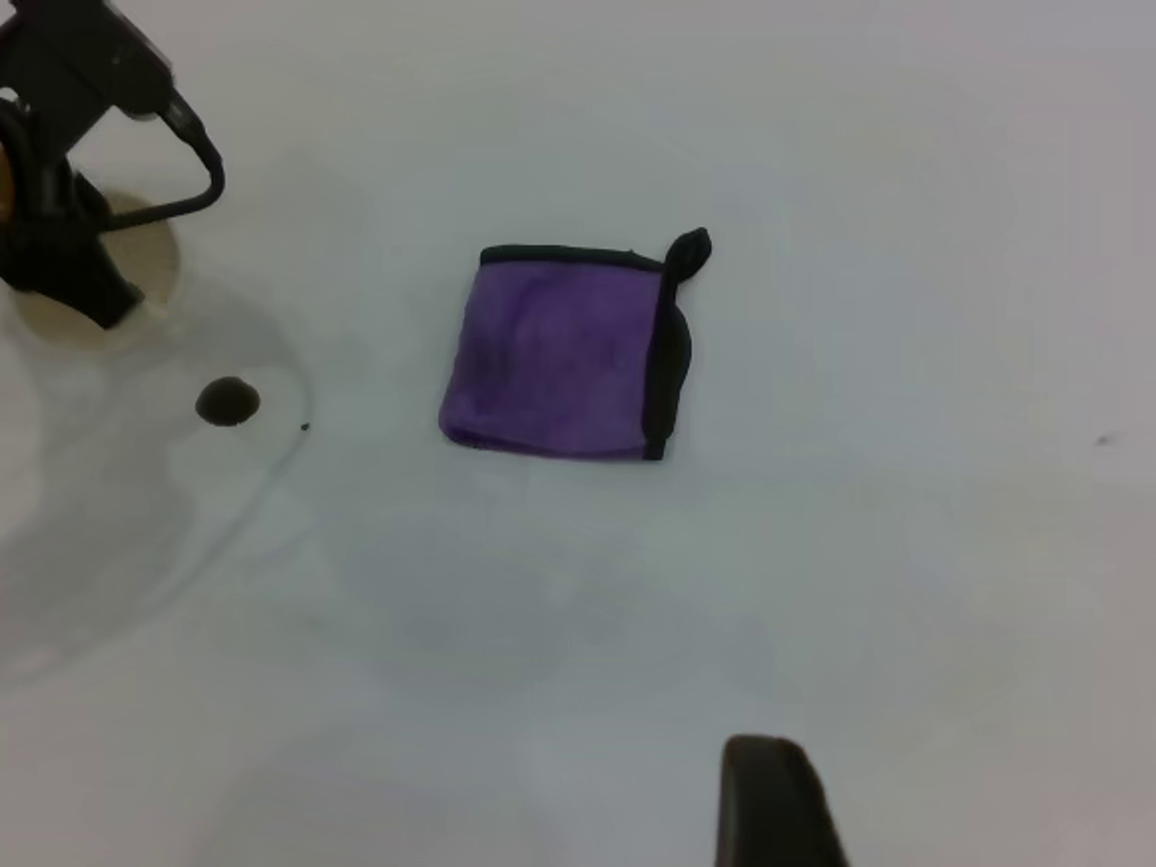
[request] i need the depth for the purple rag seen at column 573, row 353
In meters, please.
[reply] Somewhere near 0.594 meters.
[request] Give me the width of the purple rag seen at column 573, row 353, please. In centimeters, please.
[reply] Around 11.3 centimeters, I'd say.
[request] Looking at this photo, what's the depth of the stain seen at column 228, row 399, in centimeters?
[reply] It's about 60.5 centimeters away.
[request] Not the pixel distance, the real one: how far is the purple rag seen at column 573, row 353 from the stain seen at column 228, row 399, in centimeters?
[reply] Around 17.3 centimeters, point to point.
